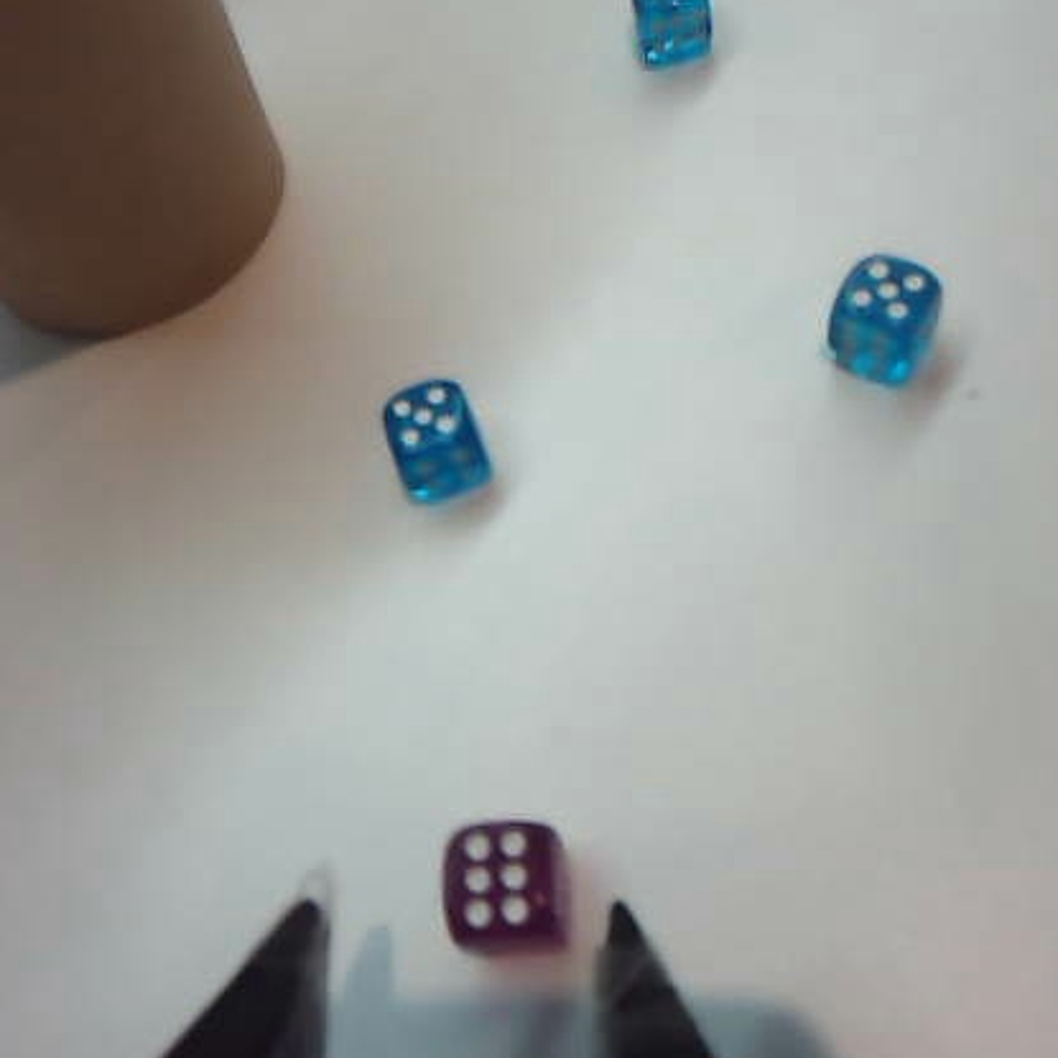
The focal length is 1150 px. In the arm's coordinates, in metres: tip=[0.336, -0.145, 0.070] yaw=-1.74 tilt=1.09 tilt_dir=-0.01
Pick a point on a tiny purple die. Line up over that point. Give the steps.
Tiny purple die: pixel (503, 888)
Spot straight below the gripper: (576, 1014)
Gap right in the image ~ -0.005 m
Gap up in the image ~ 0.010 m
Image right, in the arm's axes = (cos(yaw), sin(yaw)) = (cos(-1.74), sin(-1.74)) = (-0.168, -0.986)
Image up, in the arm's axes = (-sin(yaw), cos(yaw)) = (0.986, -0.168)
Move = gap right * image right + gap up * image up = -0.005 * (-0.168, -0.986) + 0.010 * (0.986, -0.168) = (0.011, 0.003) m
New position = tip + move = (0.336, -0.145) + (0.011, 0.003) = (0.347, -0.142) m
Distance to move = sqrt(0.011**2 + 0.003**2) = 0.011 m
Lined up before moving (within 0.02 m)? 0.011 < 0.02, so yes
